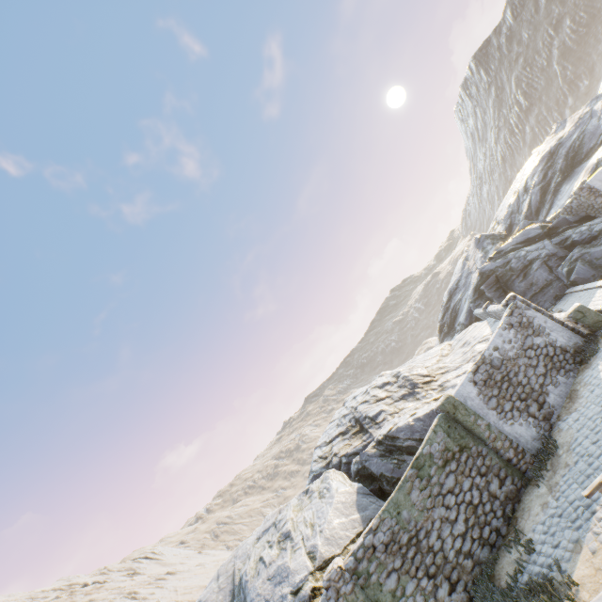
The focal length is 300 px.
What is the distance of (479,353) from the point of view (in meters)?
16.9

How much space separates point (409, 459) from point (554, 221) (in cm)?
1920

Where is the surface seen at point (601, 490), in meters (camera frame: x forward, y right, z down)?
(5.39, 5.38, 3.39)

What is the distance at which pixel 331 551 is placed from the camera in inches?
397

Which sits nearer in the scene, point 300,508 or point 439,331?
point 300,508

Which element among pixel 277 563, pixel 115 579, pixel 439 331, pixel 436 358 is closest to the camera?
pixel 277 563

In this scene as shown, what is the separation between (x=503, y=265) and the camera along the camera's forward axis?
21.4 m

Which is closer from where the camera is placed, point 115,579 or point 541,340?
point 541,340

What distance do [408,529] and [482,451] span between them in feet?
11.3

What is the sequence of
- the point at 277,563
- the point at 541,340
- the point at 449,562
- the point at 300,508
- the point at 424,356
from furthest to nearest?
the point at 424,356 → the point at 300,508 → the point at 541,340 → the point at 277,563 → the point at 449,562

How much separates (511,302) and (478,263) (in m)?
16.0

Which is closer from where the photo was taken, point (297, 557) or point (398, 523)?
point (398, 523)

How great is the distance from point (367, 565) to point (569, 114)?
347 feet

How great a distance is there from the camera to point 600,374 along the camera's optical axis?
989cm

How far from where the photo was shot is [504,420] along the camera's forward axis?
408 inches

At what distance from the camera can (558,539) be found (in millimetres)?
7078

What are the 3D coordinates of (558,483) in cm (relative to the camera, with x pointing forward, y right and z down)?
(826, 706, 502)

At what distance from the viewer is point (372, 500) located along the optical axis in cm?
1218

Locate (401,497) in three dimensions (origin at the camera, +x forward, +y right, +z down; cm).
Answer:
(928, 309, 605)

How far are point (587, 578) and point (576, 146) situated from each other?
32.4m

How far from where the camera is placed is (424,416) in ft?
41.5

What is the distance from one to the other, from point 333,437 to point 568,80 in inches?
4116

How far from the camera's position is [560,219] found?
20000 millimetres
